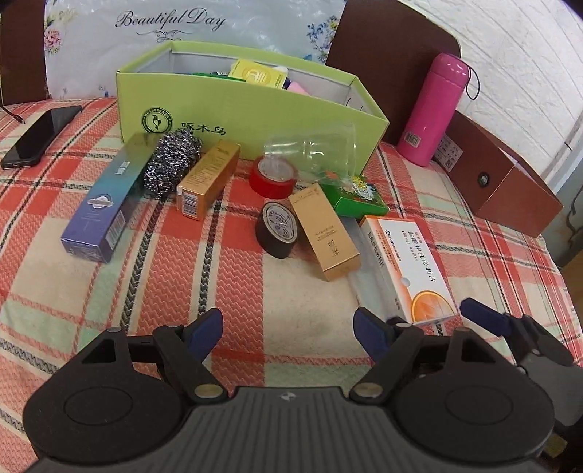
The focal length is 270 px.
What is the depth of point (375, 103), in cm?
26.5
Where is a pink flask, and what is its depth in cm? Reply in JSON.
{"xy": [446, 81], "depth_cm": 29.2}
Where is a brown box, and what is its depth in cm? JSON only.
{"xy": [337, 253], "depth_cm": 19.9}
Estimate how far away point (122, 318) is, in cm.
14.7
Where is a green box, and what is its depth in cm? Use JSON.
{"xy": [160, 97], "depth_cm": 20.9}
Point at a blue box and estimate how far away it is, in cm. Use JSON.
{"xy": [94, 230], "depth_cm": 15.4}
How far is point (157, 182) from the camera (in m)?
0.199
